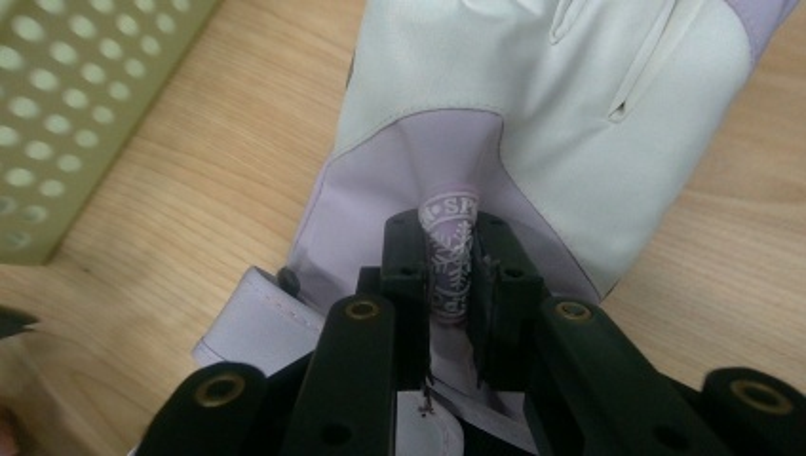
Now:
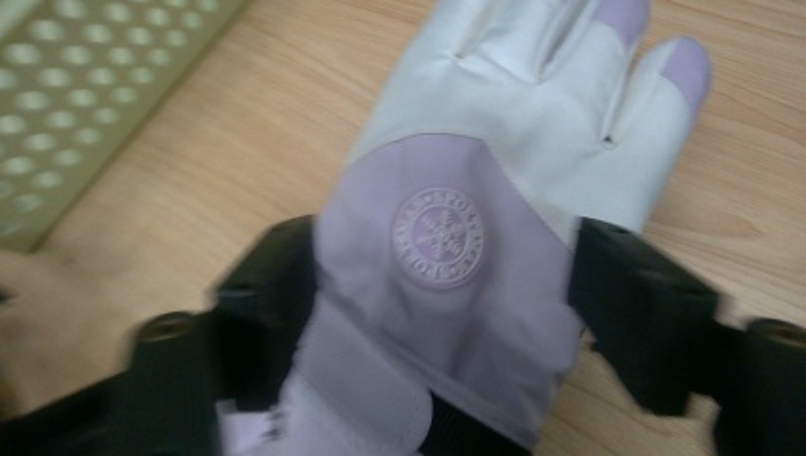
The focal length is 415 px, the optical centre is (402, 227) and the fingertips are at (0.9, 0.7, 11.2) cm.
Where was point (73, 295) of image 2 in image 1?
[94, 305]
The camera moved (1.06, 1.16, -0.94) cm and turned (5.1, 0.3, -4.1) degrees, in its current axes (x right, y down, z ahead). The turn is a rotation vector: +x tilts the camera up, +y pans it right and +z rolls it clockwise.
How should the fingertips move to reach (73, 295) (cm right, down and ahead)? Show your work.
Same point in image 1: (94, 305)
Lens distortion: small
Corrected for the turn = (94, 305) rotated by (-5.1, -0.3, 4.1) degrees = (79, 321)
Shift in y = 321 − 295 = 26 px
Pixels from centre = 321 − 227 = 94 px
Depth = (focal length × move down − pixels from centre × move ahead) / shift = (415 × 1.16 − 94 × (-0.94)) / 26 = (481.4 − (-88.36)) / 26 = 569.76 / 26 = 21.9 cm
Right of the camera ≈ -17.6 cm
Down from the camera ≈ 3.6 cm
Offset = (right, down, depth) − fingertips = (-17.6, 3.6, 21.9) − (0.9, 0.7, 11.2) = (-18.5, 2.9, 10.7) cm
Between the fingers? no
